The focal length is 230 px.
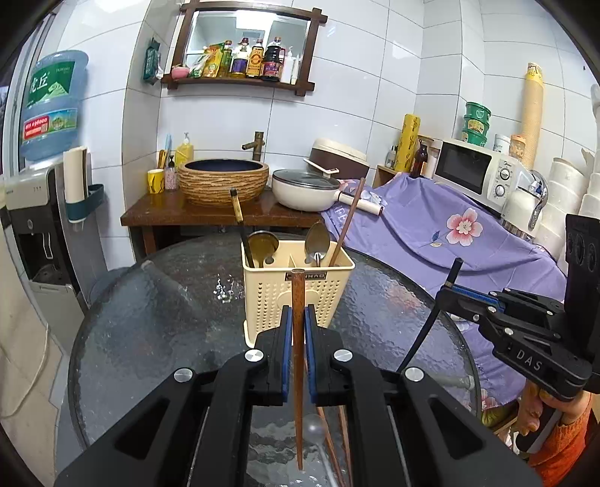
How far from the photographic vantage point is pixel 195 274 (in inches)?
18.66

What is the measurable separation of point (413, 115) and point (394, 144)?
0.272 metres

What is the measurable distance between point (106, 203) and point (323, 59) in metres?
1.265

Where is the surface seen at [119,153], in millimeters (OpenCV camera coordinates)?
(-665, -366, 593)

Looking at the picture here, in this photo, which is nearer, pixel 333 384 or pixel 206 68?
pixel 333 384

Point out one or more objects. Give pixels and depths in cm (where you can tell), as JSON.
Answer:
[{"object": "brown chopstick", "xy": [298, 375]}, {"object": "holder", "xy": [267, 292], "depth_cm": 28.0}]

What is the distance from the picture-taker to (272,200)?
974 millimetres

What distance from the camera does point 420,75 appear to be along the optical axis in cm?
101.8

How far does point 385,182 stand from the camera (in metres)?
1.292

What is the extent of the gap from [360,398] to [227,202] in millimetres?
834

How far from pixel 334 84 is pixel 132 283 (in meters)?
1.289

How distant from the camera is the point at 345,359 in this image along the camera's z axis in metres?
0.075

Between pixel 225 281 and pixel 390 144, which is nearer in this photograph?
pixel 225 281

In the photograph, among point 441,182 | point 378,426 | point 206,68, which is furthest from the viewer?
point 441,182

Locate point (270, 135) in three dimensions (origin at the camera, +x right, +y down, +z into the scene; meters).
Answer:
(-0.153, -0.613, 1.089)

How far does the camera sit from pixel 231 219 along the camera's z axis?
790mm

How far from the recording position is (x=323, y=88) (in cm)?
101.4

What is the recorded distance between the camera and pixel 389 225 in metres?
0.856
